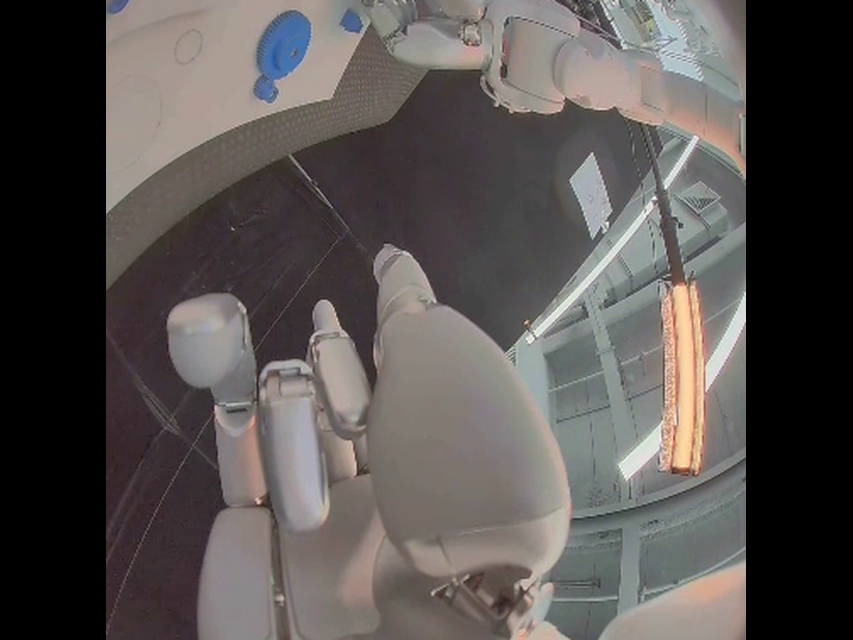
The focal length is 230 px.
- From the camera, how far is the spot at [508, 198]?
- Around 94.5 cm.
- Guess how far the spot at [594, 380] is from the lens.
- Estimated at 223.2 cm.
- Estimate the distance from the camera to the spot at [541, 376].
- 230.2 cm from the camera.
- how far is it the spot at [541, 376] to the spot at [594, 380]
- 69.4 cm or so.
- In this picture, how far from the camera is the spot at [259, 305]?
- The camera is 61.9 cm from the spot at [259, 305].
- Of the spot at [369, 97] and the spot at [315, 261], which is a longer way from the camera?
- The more distant is the spot at [315, 261].
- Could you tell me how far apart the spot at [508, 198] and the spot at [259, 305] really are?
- Straight line: 104.4 cm.
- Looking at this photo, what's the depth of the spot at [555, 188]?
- Roughly 93.4 cm.
